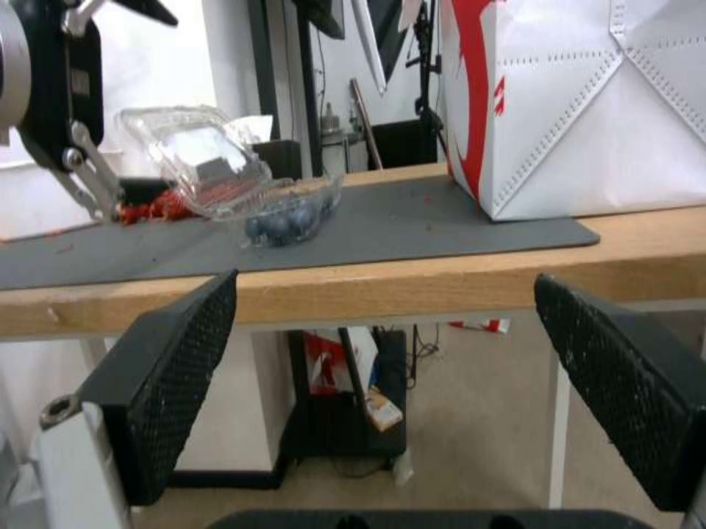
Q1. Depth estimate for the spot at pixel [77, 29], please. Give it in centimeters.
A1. Close to 22.3 cm.

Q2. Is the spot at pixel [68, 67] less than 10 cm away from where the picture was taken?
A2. no

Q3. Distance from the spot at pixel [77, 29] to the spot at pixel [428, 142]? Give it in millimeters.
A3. Straight line: 2319 mm.

